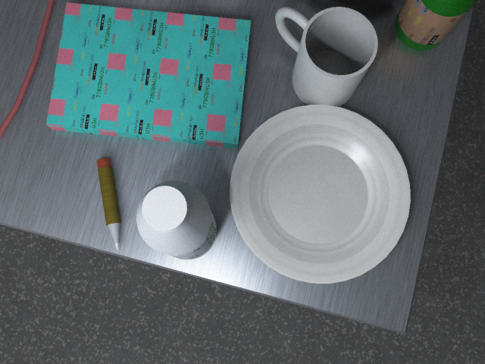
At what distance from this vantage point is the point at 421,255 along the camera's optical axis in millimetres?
541

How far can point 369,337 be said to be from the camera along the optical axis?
4.073ft

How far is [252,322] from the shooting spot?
1245 mm

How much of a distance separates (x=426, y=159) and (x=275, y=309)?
0.766 m

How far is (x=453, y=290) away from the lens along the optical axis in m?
1.260

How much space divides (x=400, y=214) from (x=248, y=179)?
14.9 centimetres

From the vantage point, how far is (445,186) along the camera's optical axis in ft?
4.268

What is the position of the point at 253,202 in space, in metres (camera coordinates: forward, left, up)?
(0.537, -0.011, -0.019)

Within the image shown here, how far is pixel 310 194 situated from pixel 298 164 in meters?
0.032

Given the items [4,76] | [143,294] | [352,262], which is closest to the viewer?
[352,262]

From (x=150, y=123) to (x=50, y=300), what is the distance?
85.0cm

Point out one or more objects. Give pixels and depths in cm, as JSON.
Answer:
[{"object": "book", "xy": [150, 75], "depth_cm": 55.0}, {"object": "plate", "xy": [320, 193], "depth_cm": 54.6}]

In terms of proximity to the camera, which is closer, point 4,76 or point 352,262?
point 352,262

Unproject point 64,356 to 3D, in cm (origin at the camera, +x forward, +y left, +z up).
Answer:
(122.9, 39.4, -38.6)

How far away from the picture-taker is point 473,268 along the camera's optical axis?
1.269 m

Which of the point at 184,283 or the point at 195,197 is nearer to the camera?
the point at 195,197

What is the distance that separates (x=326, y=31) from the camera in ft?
1.734

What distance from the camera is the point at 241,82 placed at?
55.0 centimetres
